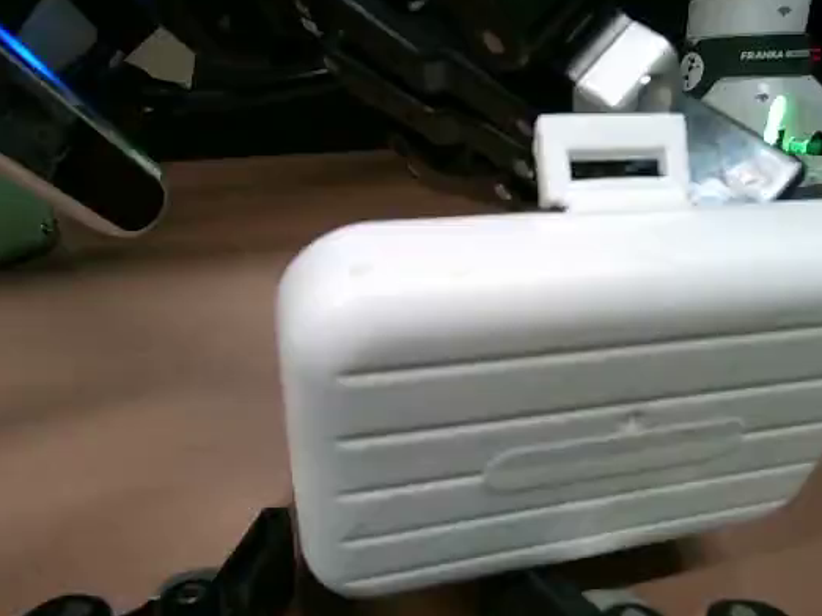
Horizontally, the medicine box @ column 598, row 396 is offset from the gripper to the right.
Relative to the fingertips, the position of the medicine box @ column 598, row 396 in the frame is higher.
